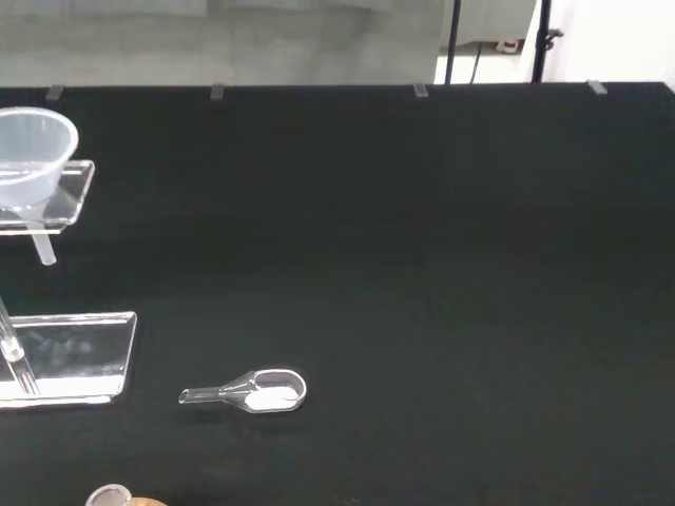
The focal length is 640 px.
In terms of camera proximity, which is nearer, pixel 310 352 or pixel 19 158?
pixel 19 158

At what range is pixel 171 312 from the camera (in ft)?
2.061

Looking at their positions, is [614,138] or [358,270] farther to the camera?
[614,138]

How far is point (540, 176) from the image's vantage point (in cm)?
84.1

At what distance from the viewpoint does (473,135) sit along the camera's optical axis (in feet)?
2.987

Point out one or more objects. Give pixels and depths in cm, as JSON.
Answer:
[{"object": "funnel", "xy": [32, 158], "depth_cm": 47.3}]

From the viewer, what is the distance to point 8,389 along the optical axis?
1.808 feet

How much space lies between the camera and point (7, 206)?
0.443 metres

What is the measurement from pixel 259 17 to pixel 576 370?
0.821 metres

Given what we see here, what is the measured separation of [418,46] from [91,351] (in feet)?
2.769

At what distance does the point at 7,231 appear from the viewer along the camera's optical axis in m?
0.444

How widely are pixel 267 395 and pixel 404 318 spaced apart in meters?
0.162

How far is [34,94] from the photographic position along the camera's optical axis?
3.065 ft

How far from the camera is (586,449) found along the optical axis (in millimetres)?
538

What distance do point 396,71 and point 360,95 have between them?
259 millimetres

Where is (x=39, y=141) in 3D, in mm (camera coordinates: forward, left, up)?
(470, 217, 81)

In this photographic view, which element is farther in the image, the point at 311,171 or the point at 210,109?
the point at 210,109

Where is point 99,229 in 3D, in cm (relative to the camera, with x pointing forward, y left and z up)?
(71.7, 26.6, 2.8)
